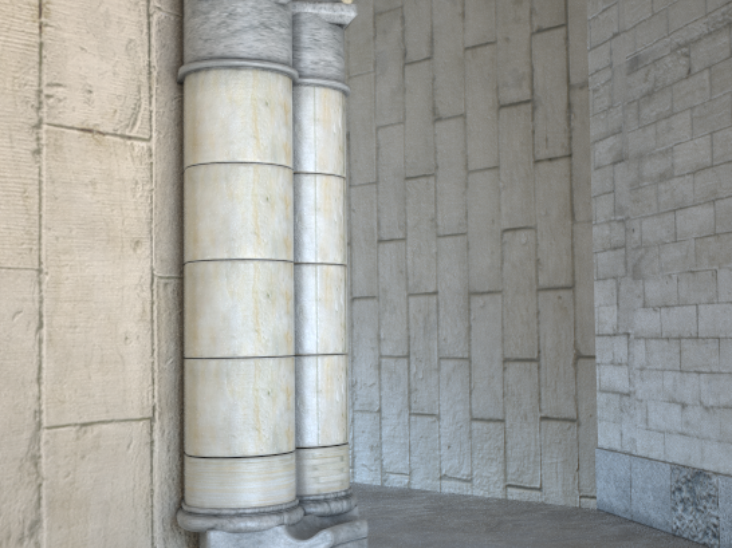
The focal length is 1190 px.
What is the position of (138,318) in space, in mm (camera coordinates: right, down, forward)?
(-543, 106, 2940)

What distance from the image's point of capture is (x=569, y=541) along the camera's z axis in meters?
4.88

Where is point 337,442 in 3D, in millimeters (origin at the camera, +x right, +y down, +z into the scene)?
(-71, 431, 3069)

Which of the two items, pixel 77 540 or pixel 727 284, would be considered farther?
pixel 727 284

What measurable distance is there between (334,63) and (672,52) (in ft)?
7.66

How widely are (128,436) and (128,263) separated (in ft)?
1.35

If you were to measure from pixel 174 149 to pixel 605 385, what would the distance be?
3200 millimetres

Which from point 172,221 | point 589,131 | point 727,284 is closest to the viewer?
point 172,221

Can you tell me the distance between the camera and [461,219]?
652cm

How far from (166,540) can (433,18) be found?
173 inches

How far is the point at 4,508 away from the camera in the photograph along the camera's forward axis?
2.62 m

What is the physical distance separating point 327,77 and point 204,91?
14.1 inches

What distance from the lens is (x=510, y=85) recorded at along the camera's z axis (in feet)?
20.6

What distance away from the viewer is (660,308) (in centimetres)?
508

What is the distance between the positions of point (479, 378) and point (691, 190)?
6.46 feet

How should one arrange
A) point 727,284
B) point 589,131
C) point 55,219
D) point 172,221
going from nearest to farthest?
point 55,219 → point 172,221 → point 727,284 → point 589,131

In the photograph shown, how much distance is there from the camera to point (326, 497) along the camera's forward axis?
9.94ft

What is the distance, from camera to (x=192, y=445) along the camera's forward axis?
114 inches

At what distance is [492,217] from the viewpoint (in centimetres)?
634

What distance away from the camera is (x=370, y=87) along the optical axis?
7.13m

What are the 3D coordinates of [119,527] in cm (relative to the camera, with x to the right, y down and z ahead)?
(-57, 59, 287)

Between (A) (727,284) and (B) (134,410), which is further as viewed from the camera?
(A) (727,284)
